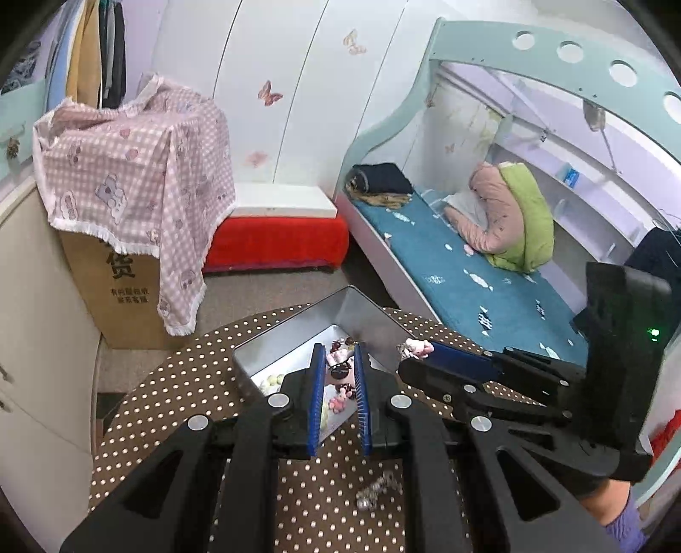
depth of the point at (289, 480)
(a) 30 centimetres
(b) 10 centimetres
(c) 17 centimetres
(c) 17 centimetres
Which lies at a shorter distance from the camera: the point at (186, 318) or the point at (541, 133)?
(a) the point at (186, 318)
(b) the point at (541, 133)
(a) the point at (186, 318)
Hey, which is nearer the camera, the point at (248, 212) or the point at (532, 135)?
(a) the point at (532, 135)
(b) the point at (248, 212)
(b) the point at (248, 212)
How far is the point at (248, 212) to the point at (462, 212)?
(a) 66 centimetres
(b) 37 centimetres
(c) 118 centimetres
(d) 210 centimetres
(c) 118 centimetres
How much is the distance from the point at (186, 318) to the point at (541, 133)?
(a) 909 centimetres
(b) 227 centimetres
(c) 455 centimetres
(b) 227 centimetres
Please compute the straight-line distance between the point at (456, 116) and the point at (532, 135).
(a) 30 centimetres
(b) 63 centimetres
(b) 63 centimetres
